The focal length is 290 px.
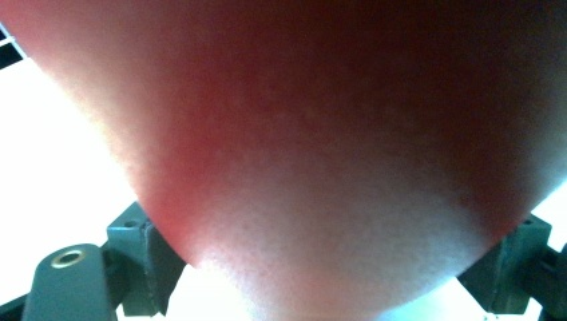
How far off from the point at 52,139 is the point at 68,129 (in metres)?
0.015

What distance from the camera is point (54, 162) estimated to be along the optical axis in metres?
0.225

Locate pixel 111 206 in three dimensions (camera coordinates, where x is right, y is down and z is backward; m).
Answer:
(-0.114, 0.031, -0.193)

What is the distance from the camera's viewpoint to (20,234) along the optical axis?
186mm

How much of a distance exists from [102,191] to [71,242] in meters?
0.037

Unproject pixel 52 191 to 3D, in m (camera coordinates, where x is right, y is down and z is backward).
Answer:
(-0.165, 0.023, -0.206)

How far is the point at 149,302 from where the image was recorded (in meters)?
0.073

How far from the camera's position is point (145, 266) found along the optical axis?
0.070 metres

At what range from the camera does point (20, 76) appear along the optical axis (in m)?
0.322

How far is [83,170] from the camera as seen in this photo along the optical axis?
0.710 feet

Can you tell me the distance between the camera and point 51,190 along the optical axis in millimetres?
207

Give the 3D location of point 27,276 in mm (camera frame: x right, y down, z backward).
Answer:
(-148, 67, -167)

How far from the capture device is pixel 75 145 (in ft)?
0.780

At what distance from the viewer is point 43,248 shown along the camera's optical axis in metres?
0.178
